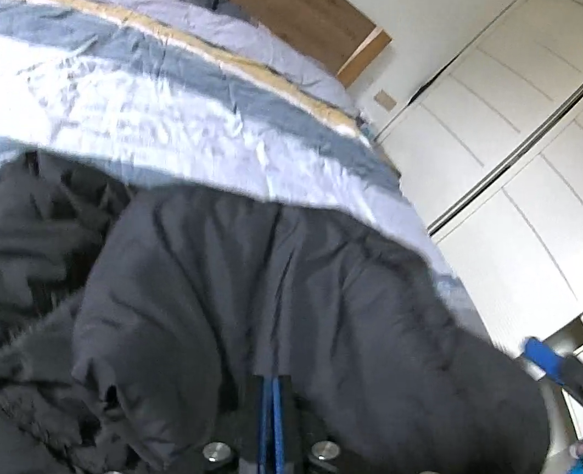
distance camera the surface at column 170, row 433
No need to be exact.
0.1 m
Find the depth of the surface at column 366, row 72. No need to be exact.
1.8 m
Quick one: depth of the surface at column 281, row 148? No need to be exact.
0.7 m
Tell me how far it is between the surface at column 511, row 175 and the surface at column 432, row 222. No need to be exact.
0.5 m
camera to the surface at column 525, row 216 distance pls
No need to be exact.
1.3 m
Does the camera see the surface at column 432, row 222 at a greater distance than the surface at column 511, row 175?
Yes
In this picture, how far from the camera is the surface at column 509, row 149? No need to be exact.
1.5 m
